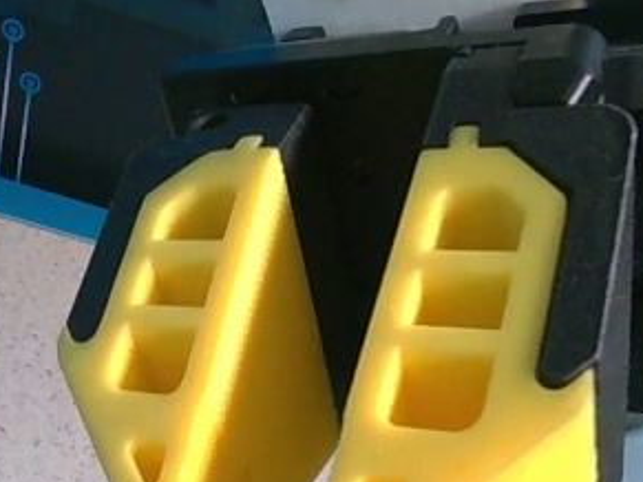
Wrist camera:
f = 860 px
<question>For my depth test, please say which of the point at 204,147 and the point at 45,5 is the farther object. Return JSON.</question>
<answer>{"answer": "point at 45,5"}</answer>
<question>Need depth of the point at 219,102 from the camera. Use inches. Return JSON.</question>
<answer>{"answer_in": 5.8}</answer>
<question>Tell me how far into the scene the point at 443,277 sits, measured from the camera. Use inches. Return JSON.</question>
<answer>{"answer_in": 4.1}</answer>
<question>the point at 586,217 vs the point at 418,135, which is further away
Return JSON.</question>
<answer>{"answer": "point at 418,135"}</answer>
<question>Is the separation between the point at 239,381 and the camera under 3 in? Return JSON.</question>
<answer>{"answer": false}</answer>
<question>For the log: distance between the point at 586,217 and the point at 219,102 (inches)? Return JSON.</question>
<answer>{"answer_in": 2.6}</answer>
